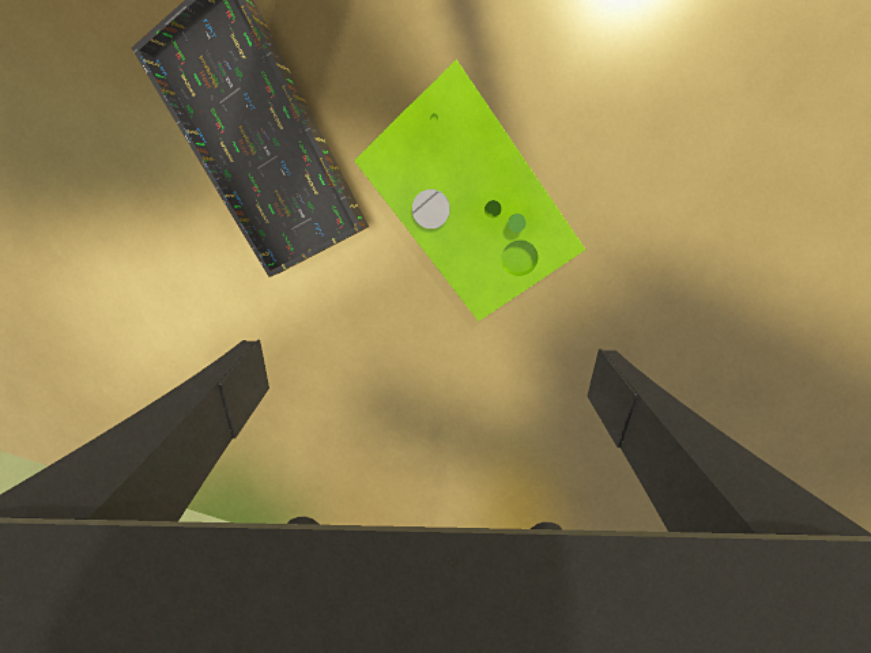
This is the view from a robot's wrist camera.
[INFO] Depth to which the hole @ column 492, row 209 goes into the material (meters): 0.024 metres
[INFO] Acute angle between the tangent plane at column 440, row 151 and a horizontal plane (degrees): 0°
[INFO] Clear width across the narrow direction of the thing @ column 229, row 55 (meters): 0.121 metres
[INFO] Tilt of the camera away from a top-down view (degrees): 23°
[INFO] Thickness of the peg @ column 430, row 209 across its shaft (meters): 0.037 metres
